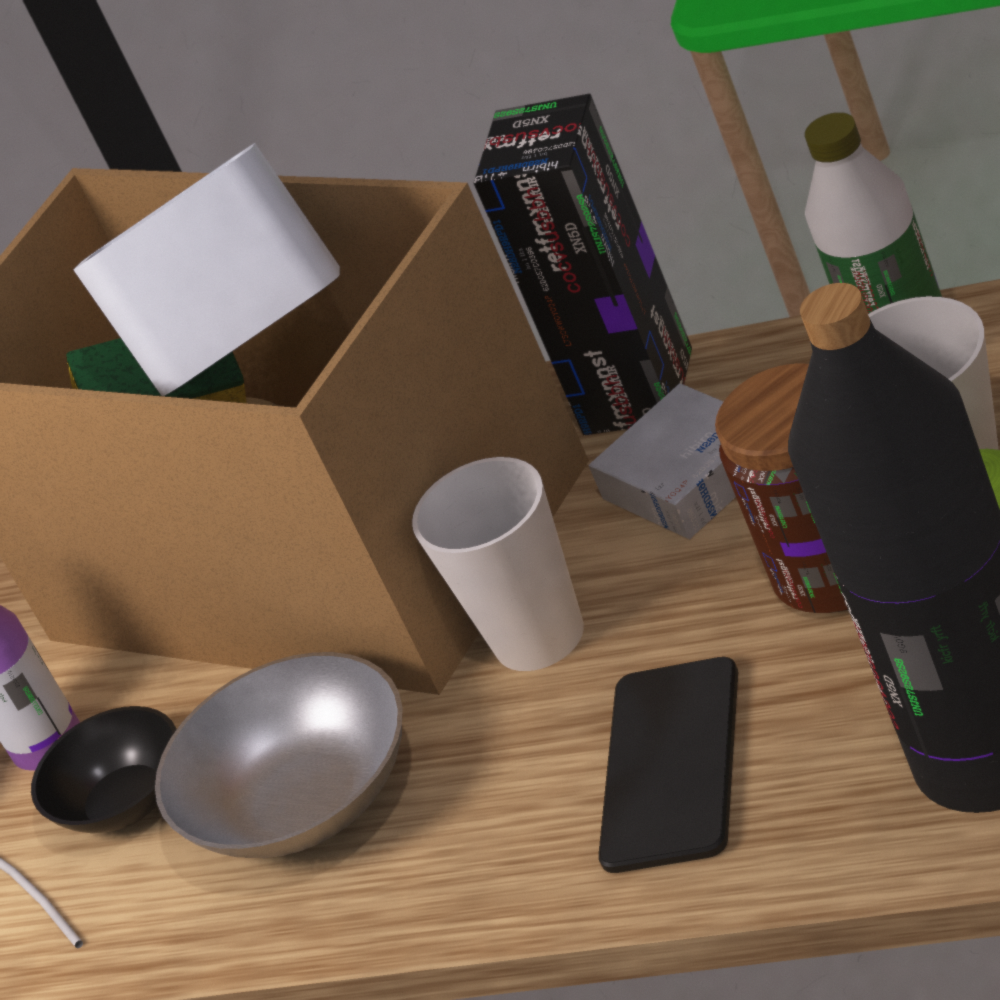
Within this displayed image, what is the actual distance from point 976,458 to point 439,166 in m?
2.47

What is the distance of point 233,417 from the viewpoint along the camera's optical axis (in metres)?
1.87

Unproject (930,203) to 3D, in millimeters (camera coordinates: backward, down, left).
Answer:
(-3674, -321, -467)

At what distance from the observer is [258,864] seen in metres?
1.92

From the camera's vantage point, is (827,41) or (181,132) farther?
(181,132)

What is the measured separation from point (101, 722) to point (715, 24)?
4.606 ft

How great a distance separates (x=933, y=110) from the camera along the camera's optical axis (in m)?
3.80

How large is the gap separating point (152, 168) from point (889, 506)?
2.30 meters

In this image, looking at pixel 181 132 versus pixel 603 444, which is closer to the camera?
pixel 603 444

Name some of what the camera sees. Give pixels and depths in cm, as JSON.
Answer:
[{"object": "cup", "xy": [503, 559], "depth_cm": 189.2}, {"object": "box", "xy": [668, 464], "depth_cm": 200.8}]

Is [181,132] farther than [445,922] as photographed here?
Yes

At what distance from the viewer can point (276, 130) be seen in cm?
425.6

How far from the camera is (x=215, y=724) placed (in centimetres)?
197.2

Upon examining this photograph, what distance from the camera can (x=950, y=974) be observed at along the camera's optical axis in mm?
2861

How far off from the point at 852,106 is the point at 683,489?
1.81 m

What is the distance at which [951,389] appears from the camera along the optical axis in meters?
1.64

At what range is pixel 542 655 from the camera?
195.0 centimetres

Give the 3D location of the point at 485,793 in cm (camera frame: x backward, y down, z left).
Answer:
(-189.6, 16.4, 0.8)
